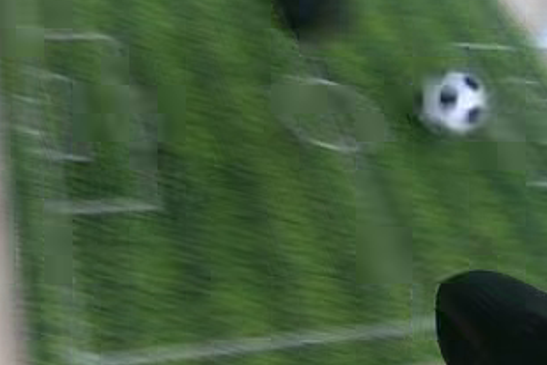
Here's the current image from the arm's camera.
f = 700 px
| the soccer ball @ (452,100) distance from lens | 0.251 m |
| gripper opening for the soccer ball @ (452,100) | 0.024 m |
